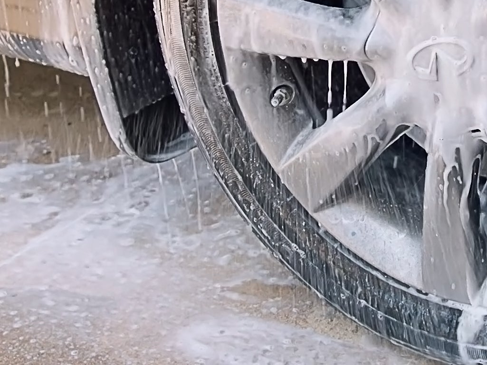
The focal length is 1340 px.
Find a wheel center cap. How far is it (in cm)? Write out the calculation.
Pixel: (441, 58)
Opposite edges: (408, 62), (472, 54)
Size in pixels = √((472 − 408)² + (62 − 54)²) = 64 px
Actual size ≈ 6.1 cm
Distance = focal length × actual size ÷ size in pixels = 1340 × 6.1 ÷ 64 = 127.7 cm
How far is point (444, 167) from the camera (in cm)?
131.5
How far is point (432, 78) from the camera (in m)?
1.28
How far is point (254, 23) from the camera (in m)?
1.38
